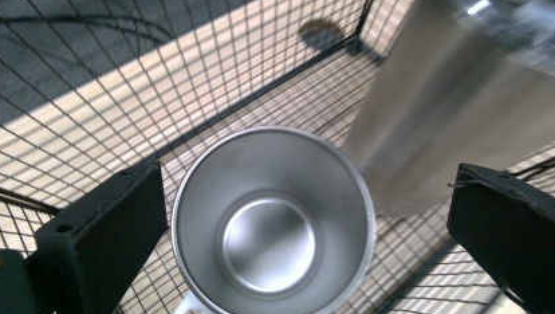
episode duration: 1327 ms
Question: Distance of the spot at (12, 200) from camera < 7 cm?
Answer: nope

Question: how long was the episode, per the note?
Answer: The episode lasted 1327 ms.

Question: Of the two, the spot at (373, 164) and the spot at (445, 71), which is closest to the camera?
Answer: the spot at (445, 71)

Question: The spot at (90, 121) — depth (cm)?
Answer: 27 cm

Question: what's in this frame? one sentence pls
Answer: A wrist or gripper camera view of an open, empty-looking steel cup between two dark gripper fingers, with a taller shiny metal container beside it and black wire mesh around them.

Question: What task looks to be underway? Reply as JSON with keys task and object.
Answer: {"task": "probably picking up or placing", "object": "metal cup"}

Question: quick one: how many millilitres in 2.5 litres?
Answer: 2.5 litres is 2500 millilitres.

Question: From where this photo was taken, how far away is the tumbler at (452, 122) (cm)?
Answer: 12 cm

